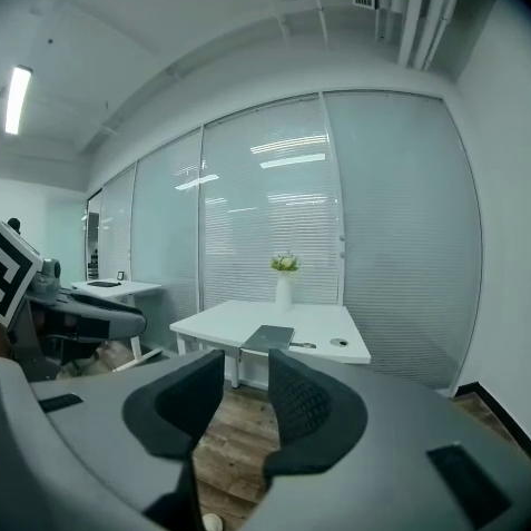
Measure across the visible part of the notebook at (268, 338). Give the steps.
Real size ≈ 15.0 cm
Opposite edges: (248, 338), (292, 338)
Size in pixels = 292 - 248 = 44 px
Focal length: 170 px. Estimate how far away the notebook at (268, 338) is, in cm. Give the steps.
Depth = focal length * real size / size in pixels = 170 * 15.0 / 44 = 58.0 cm
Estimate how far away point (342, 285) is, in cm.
95.2
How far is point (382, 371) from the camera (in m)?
0.844
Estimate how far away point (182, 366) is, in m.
0.077
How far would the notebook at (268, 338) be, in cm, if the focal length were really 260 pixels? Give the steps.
Depth = focal length * real size / size in pixels = 260 * 15.0 / 44 = 88.6 cm
